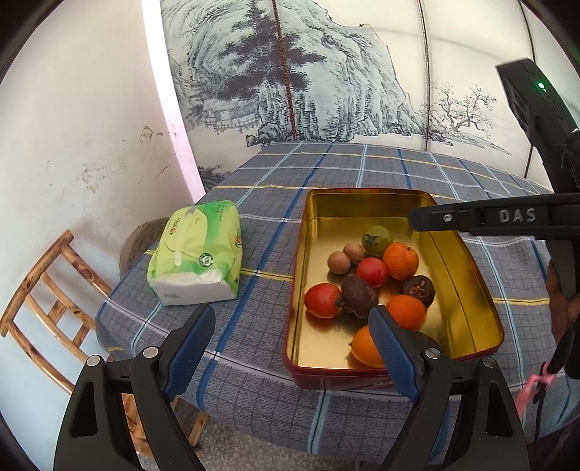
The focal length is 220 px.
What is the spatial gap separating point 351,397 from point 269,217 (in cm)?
27.5

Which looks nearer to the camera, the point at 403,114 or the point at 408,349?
the point at 408,349

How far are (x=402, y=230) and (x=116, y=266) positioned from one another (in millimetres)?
950

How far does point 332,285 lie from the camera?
19.7cm

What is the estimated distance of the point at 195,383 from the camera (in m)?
0.159

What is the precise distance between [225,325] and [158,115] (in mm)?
995

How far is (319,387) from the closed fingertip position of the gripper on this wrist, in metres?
0.079

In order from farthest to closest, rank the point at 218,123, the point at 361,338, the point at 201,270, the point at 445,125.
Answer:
the point at 218,123 → the point at 445,125 → the point at 201,270 → the point at 361,338

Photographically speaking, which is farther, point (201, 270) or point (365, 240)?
point (365, 240)

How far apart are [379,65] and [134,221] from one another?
108.7 cm

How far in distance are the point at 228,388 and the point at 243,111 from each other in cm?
86.6

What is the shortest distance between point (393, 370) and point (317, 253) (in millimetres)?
202

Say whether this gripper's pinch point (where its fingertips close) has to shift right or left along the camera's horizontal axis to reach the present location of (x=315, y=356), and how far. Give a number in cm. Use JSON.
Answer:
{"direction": "right", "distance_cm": 2.1}

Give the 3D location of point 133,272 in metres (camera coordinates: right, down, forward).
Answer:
(-0.242, 0.043, 0.280)

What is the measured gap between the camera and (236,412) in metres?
0.140

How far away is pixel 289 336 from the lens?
0.143 meters

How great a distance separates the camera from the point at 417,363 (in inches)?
2.48

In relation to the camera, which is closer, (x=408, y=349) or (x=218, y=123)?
(x=408, y=349)

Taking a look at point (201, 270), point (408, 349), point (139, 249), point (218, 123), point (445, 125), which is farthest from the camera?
point (218, 123)

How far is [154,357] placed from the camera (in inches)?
2.49

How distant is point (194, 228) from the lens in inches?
9.04

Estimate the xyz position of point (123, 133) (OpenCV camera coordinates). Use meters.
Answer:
(-0.660, -0.440, 0.606)

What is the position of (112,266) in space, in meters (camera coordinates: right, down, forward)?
(-0.704, 0.086, 0.667)

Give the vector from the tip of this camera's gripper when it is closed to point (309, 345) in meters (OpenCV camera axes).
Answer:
(0.017, 0.053, 0.052)

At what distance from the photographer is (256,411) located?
0.139 metres

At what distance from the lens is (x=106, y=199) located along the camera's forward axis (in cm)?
61.2

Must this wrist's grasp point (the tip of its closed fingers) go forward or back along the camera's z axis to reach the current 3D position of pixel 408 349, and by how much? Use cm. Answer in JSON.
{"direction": "back", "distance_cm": 5.9}
